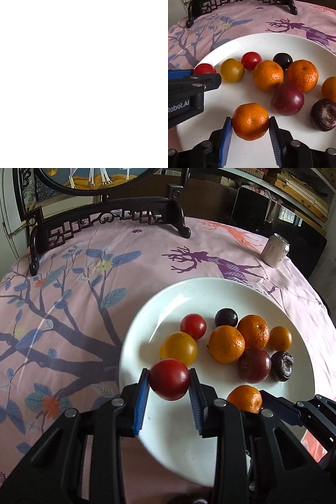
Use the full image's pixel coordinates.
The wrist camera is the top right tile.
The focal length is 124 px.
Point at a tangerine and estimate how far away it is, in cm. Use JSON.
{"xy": [250, 121], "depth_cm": 11.5}
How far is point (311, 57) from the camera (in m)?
0.189
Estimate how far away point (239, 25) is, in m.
0.301
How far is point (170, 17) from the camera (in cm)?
92.1
